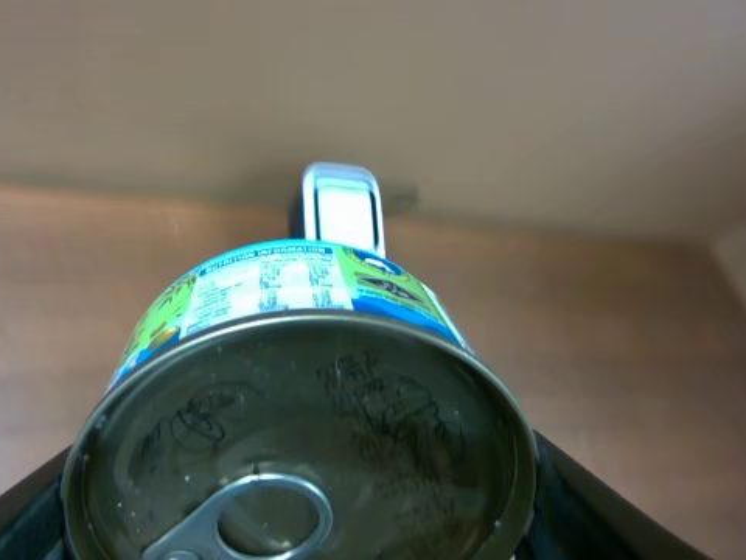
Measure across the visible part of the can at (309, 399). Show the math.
Actual size ≈ 5.9 cm
Endpoints: (103, 399), (513, 399)
Apparent size = 513 - 103 = 410 px
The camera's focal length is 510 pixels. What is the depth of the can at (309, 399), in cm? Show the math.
Distance = focal length × actual size / apparent size = 510 × 5.9 / 410 = 7.3 cm
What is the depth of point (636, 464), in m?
0.58
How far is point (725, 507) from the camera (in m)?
0.59
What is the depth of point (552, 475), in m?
0.07
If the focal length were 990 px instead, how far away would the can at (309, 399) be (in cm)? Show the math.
Distance = focal length × actual size / apparent size = 990 × 5.9 / 410 = 14.2 cm
